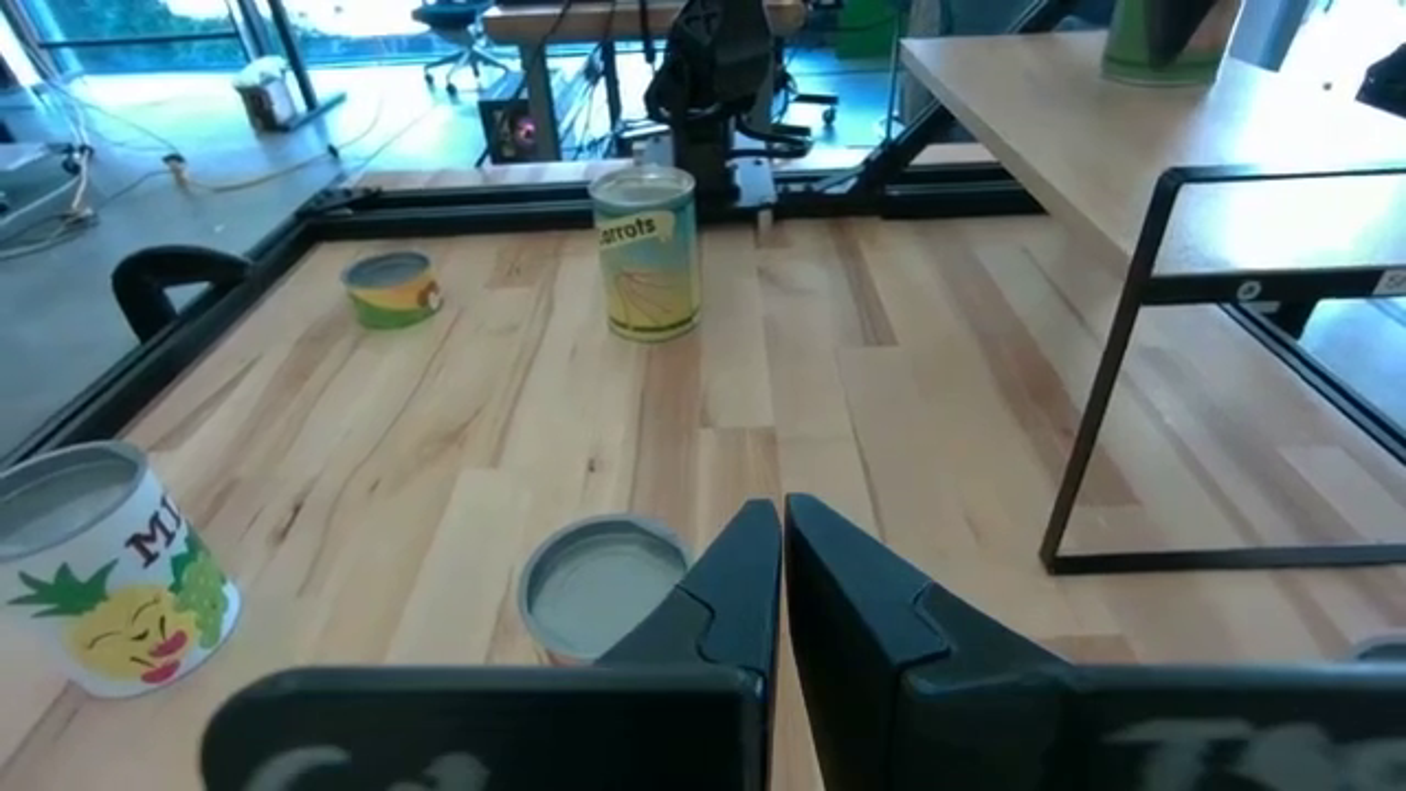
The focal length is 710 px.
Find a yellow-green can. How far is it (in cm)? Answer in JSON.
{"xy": [642, 196], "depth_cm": 44.2}
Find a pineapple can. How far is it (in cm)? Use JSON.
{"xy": [119, 592], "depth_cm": 26.4}
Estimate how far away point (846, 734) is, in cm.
7.2
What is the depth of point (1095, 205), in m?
0.280
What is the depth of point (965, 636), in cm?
6.3
